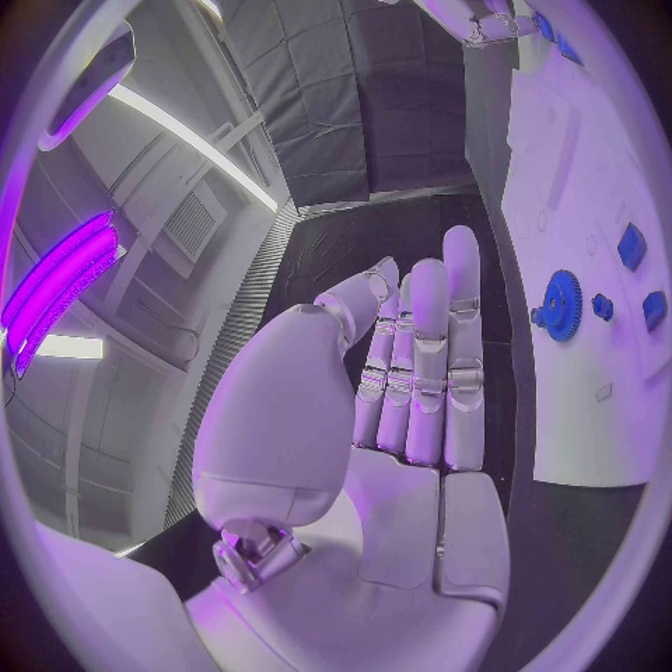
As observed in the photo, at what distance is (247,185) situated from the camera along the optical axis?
131.3 centimetres

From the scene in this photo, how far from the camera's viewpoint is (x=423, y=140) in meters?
0.81

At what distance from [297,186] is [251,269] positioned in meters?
0.64

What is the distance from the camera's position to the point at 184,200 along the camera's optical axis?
1.17 meters

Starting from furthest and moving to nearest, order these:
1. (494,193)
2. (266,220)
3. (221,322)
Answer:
(266,220) → (221,322) → (494,193)

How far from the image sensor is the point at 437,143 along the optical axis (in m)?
0.79

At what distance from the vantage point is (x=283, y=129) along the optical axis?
34.98 inches

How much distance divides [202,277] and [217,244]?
0.31 m

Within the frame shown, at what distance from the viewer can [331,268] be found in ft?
3.49

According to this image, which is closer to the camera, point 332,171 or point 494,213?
point 494,213

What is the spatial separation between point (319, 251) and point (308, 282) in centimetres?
20.0

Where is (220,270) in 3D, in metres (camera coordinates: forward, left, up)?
(1.490, 1.068, 0.482)

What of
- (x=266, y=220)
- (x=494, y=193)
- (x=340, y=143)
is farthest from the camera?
(x=266, y=220)

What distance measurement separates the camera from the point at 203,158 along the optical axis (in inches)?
40.98

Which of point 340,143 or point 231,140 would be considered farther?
point 231,140

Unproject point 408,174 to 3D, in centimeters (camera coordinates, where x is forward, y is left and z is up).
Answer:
(98.9, -43.6, 82.4)

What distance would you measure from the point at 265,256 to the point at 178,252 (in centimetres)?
84.0

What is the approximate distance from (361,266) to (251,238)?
1309 mm

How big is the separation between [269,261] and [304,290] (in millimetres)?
500

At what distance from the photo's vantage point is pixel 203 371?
1204 millimetres

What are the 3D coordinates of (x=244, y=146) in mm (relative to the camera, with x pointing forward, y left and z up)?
(1753, 1182, 1917)

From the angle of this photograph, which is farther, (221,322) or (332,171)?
(221,322)

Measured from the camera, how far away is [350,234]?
43.89 inches
